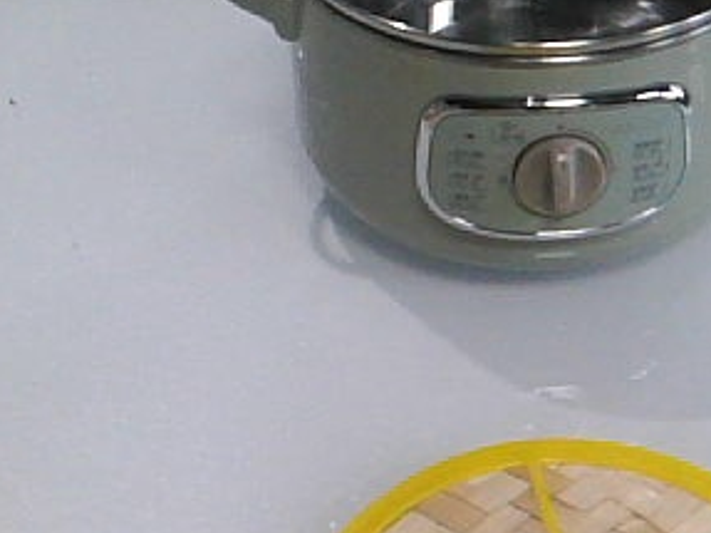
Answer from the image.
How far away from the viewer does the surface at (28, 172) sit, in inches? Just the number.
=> 27.6
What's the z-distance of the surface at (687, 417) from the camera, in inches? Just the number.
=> 21.3
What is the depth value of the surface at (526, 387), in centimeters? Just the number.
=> 56.1
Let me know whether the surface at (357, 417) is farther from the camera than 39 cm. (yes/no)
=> Yes
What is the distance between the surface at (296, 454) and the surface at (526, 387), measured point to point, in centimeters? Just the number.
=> 11.1
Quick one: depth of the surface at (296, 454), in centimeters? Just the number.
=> 54.1
